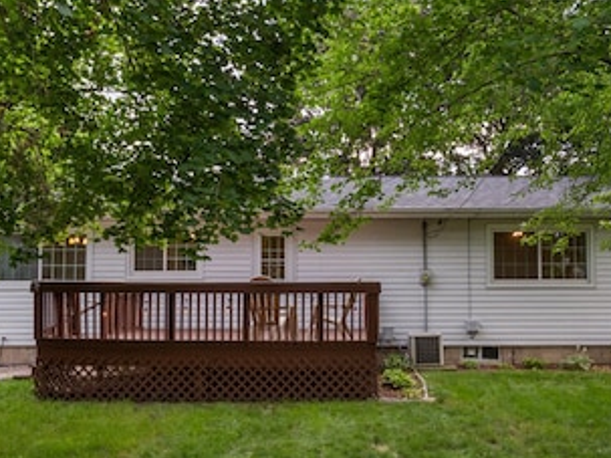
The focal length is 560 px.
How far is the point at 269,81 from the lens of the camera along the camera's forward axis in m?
4.42

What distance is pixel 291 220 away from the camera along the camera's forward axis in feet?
16.0

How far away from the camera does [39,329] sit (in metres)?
8.29

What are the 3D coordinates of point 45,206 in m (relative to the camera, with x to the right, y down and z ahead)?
(-2.69, -0.20, 6.21)

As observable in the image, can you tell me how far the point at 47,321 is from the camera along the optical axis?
8.38 m

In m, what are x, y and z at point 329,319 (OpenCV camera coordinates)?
(0.40, 1.38, 8.23)

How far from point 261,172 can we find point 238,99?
552mm

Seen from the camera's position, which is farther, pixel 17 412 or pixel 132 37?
pixel 17 412

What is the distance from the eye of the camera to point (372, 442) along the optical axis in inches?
220

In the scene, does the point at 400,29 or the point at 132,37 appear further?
the point at 400,29

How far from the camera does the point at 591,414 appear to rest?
645 cm

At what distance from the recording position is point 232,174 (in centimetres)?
419

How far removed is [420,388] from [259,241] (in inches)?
179

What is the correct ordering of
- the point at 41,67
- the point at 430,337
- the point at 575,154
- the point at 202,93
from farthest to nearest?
the point at 430,337, the point at 575,154, the point at 41,67, the point at 202,93

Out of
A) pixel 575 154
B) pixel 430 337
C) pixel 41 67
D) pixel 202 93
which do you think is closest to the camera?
pixel 202 93

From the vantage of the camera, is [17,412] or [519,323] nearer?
[17,412]

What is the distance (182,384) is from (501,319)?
19.9ft

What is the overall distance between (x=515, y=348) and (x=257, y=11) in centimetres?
829

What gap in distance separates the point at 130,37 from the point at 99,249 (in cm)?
748

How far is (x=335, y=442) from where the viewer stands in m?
5.59

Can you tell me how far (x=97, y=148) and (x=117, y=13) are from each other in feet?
3.78

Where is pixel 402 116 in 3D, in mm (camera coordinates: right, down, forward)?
(979, -1094, 5475)

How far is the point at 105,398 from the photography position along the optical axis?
8.03m
